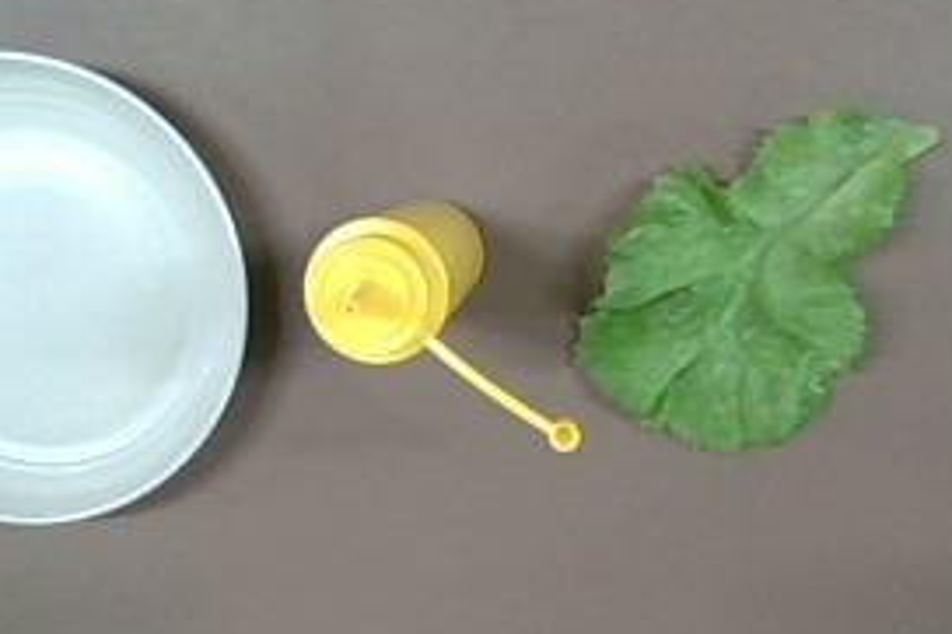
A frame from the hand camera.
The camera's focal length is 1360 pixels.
Input: If this photo were cropped to just its left half, would most of the leaf survive the crop?
Output: no
Input: If the leaf and the yellow bottle seen at (x=390, y=274) exchange spots in this image, where does the leaf sit relative to the yellow bottle seen at (x=390, y=274), right or left?
Output: left
